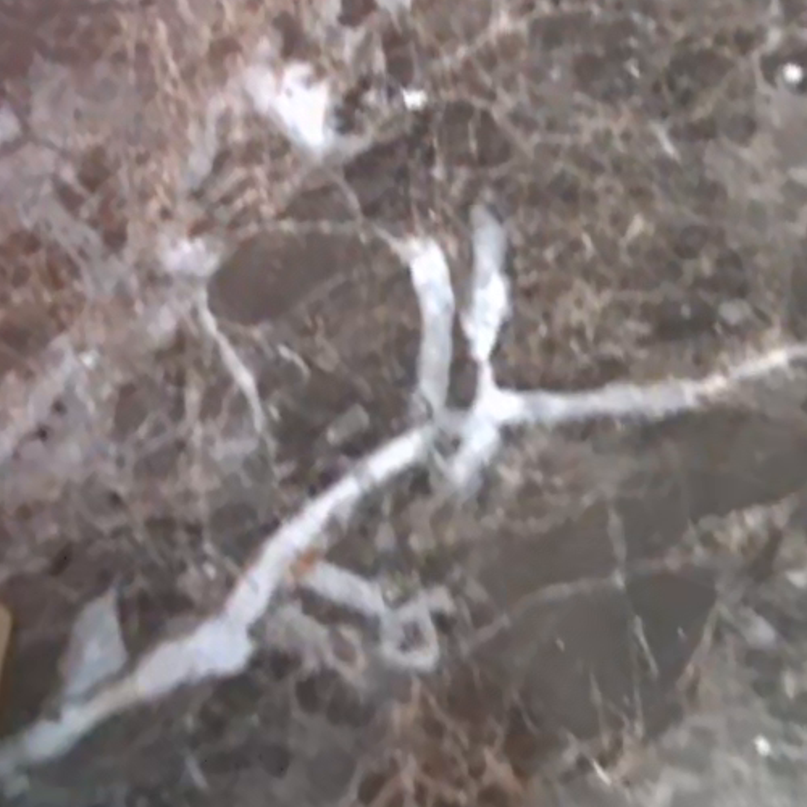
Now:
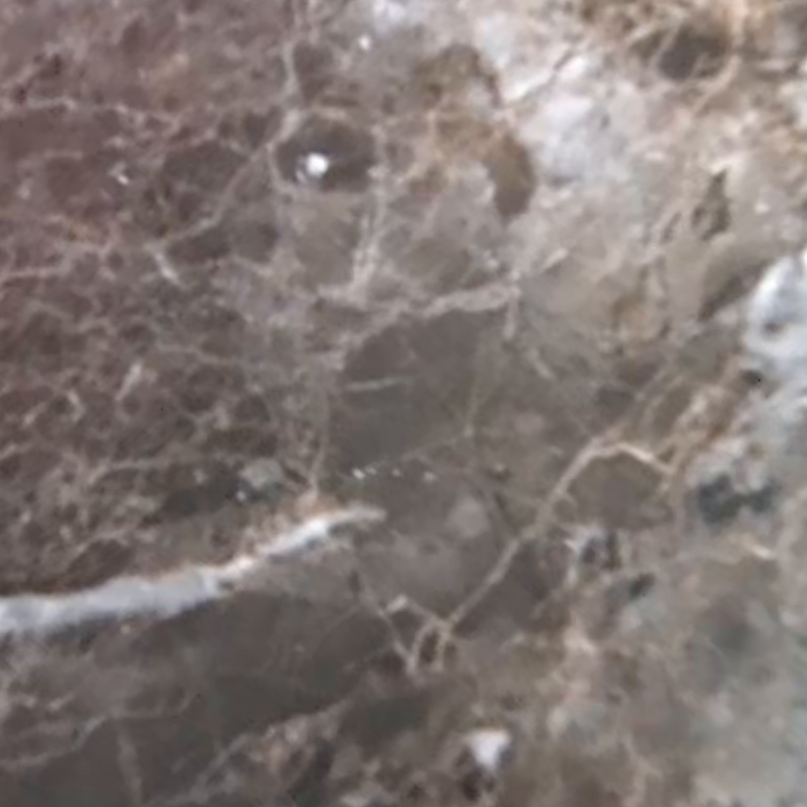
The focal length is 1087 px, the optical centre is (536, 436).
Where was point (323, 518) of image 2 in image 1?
[783, 352]
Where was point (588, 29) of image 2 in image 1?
out of view
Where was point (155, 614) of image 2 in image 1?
[644, 416]
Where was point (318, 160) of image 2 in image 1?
[794, 70]
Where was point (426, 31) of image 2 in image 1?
out of view
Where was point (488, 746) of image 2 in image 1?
out of view
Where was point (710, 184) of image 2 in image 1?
out of view
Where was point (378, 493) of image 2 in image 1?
out of view
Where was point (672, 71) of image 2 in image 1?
out of view
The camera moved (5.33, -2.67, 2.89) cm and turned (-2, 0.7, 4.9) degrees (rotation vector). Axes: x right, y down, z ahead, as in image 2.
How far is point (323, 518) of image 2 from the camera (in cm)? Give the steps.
Same point in image 1: (783, 352)
Lens distortion: small
With the camera's turn undone = (783, 352) rotated by (2, -0.7, -4.9) degrees = (760, 294)
Disparity in x = 760 - 323 = 437 px
Pixels from centre = 760 - 536 = 224 px
Depth = (focal length * move right - pixels from centre * move ahead) / disparity = (1087 * 5.33 - 224 * 2.89) / 437 = (5793.71 - 647.36) / 437 = 5146.35 / 437 = 11.8 cm
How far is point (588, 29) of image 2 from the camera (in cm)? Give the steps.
Same point in image 1: out of view, so can't triangulate
Estimated depth ≈ 11.9 cm
